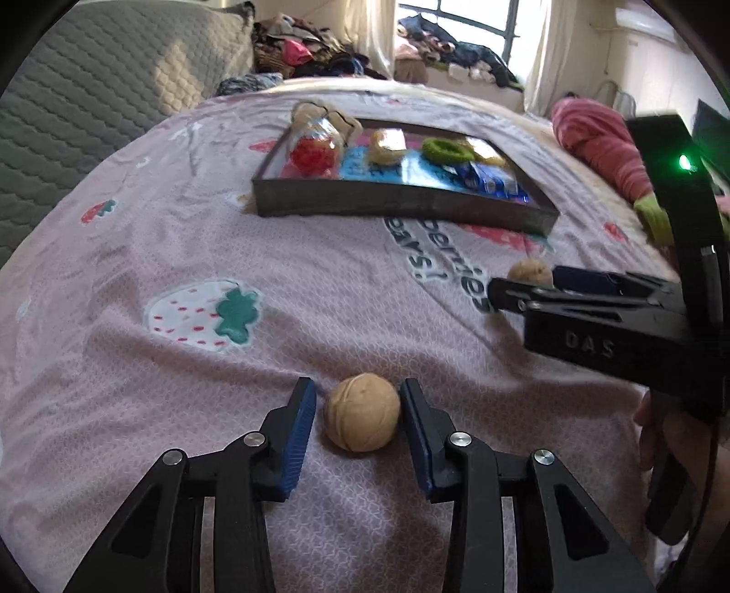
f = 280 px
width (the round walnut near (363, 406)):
1.2 inches.
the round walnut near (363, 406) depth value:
4.0 inches.
